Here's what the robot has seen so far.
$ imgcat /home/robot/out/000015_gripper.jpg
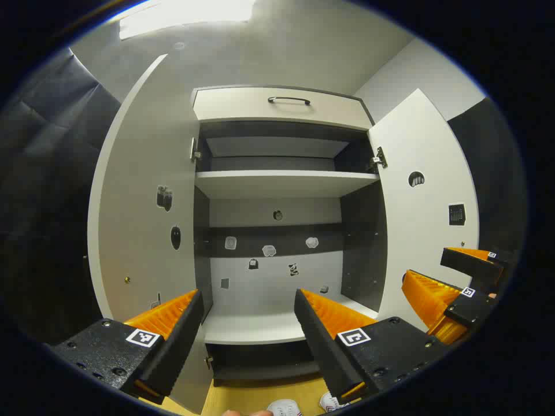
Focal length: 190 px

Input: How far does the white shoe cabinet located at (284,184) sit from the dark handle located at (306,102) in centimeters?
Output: About 27.5 centimeters
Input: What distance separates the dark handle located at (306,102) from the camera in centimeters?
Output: About 43.2 centimeters
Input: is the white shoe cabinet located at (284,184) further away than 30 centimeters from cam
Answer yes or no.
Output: Yes
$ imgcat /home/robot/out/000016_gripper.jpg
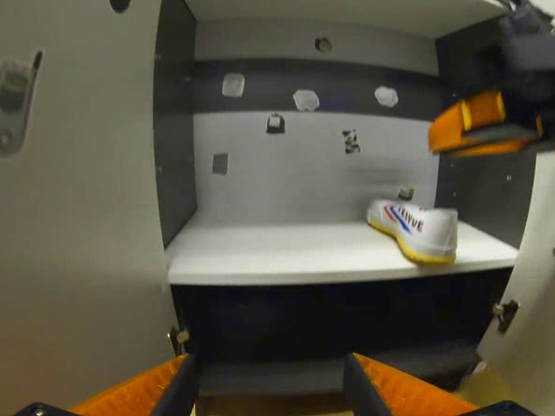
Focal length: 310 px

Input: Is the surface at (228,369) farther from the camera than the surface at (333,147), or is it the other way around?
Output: The surface at (333,147)
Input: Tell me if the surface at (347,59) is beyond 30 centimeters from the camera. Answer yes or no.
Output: Yes
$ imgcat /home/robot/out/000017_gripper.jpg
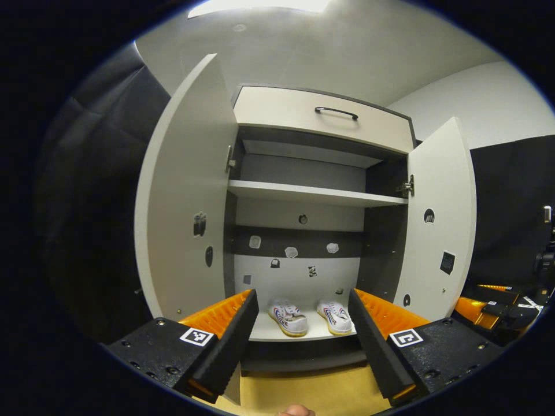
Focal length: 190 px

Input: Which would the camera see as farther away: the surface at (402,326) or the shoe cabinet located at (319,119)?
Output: The shoe cabinet located at (319,119)
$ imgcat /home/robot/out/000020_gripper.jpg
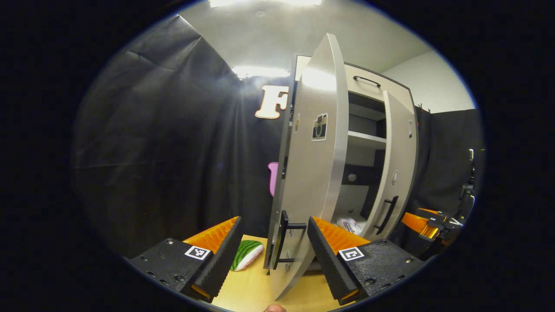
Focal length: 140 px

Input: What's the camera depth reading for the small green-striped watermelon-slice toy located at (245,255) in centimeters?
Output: About 55.3 centimeters
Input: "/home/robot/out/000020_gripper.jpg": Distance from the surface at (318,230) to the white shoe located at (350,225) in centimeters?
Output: About 55.8 centimeters
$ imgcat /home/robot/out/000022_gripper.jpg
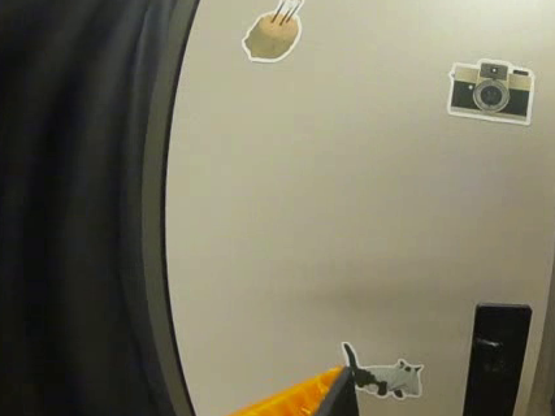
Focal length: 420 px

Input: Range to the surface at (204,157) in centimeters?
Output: About 19.6 centimeters
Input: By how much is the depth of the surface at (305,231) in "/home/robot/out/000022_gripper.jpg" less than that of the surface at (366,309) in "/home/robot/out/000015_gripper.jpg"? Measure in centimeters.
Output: 25.2 centimeters
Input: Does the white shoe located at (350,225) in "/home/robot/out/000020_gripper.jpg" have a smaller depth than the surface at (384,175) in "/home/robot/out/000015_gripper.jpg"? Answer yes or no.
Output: No
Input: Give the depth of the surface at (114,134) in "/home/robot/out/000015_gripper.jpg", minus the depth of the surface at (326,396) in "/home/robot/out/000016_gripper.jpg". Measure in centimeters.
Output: -31.8 centimeters
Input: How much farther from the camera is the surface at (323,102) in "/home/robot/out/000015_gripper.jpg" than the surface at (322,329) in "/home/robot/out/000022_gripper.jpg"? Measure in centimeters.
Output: 26.6 centimeters
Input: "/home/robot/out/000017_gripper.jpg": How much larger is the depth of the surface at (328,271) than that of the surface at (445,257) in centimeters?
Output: About 40.8 centimeters
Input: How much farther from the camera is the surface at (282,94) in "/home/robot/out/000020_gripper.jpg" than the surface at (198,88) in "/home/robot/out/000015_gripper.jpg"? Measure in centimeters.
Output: 41.8 centimeters
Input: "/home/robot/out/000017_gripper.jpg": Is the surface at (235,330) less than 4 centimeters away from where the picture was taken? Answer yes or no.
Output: No
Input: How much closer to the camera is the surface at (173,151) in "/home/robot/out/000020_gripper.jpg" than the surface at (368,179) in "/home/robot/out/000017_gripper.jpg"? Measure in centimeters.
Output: 21.4 centimeters
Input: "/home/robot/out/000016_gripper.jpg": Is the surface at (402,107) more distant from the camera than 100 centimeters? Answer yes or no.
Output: No
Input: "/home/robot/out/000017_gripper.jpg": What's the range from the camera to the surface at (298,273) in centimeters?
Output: About 64.9 centimeters
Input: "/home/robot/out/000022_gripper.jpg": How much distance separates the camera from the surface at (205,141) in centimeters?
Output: About 19.5 centimeters
